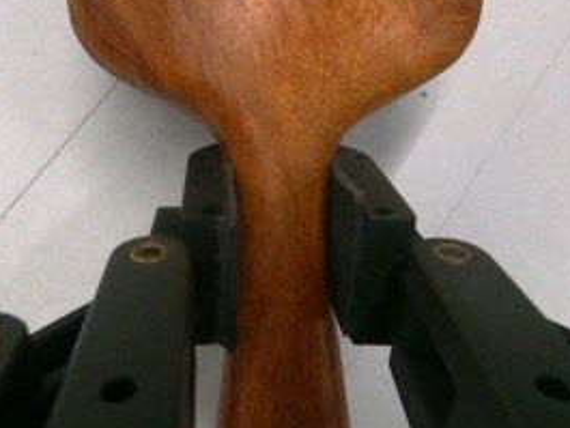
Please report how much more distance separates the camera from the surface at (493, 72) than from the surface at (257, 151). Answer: 0.054 meters
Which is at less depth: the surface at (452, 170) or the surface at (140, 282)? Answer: the surface at (140, 282)
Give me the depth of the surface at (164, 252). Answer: 0.076 meters
